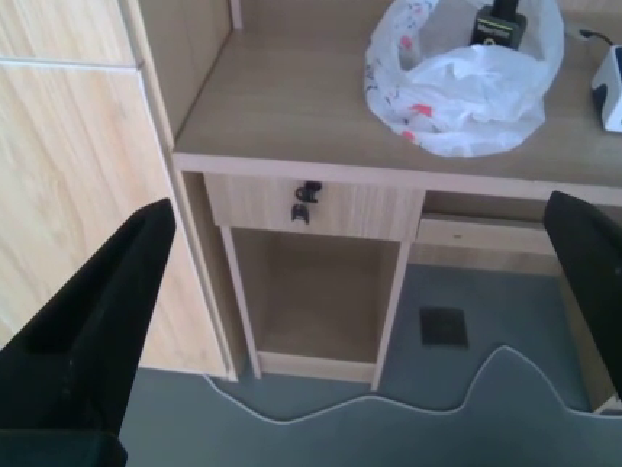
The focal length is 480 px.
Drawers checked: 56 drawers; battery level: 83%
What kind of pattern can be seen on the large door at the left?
It has a pale wood-grain pattern.
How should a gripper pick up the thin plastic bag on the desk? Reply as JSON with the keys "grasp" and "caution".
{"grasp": "pinch the gathered plastic gently and lift slowly", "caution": "the thin plastic could tear or spill what is inside"}
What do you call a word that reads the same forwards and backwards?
A palindrome
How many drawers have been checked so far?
So far, 56 drawers have been checked.
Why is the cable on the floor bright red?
It isn't red; it's whitish.
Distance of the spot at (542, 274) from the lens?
1162 millimeters
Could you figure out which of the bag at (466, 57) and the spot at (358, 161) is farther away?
the spot at (358, 161)
